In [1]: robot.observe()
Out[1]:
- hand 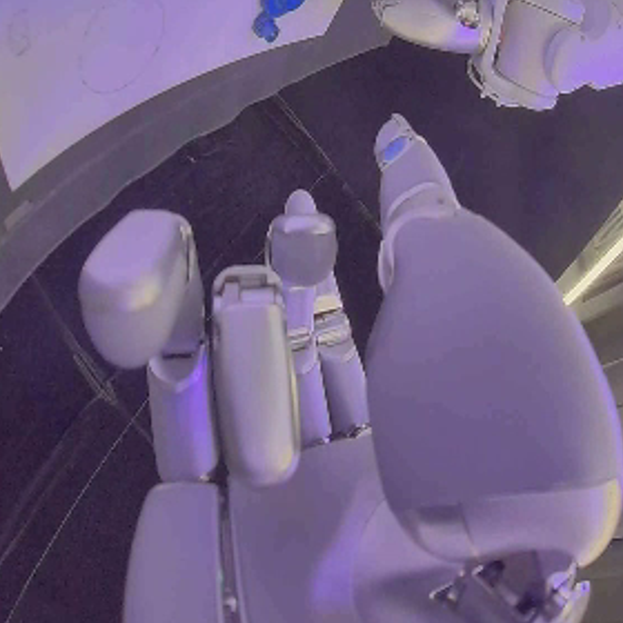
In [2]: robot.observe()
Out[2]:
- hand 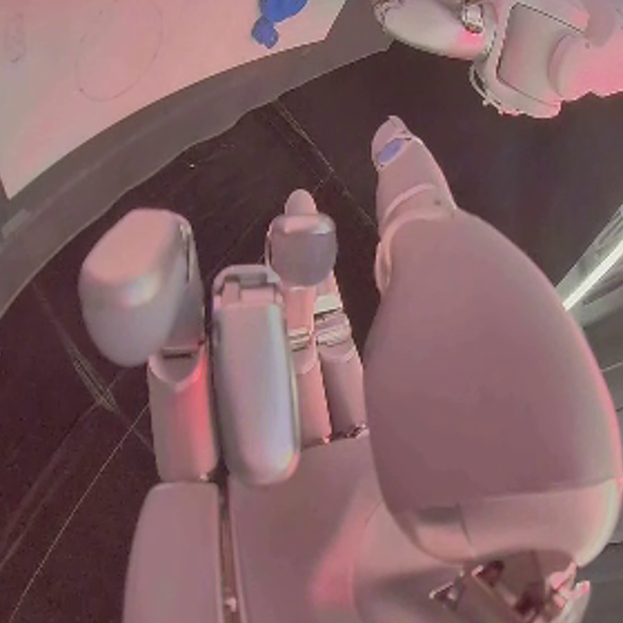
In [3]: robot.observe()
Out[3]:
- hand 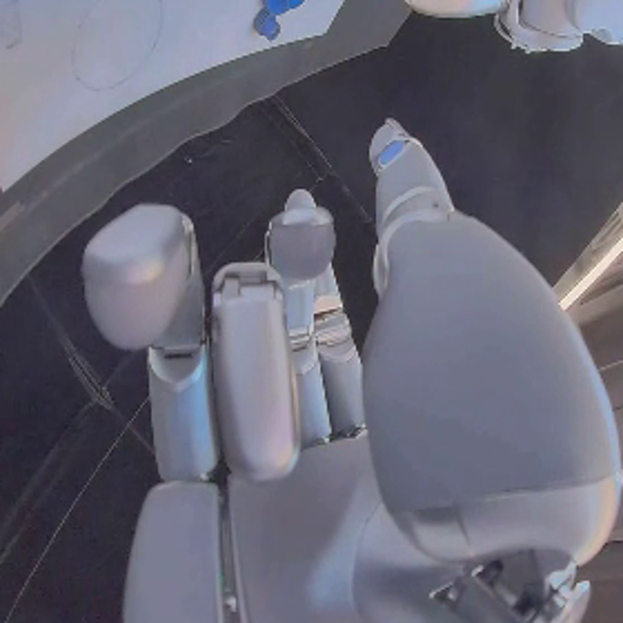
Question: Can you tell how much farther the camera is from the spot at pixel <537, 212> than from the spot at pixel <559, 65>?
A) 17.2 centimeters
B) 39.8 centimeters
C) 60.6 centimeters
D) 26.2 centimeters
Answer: D

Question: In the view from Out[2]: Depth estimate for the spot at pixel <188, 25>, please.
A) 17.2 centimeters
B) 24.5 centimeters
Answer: A

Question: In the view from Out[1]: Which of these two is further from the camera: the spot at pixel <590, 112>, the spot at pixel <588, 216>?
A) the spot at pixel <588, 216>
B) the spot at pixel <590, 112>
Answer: A

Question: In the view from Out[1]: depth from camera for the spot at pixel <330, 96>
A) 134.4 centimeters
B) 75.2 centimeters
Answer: B

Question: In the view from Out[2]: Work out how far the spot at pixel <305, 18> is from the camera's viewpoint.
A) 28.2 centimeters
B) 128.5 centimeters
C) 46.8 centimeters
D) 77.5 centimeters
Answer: A

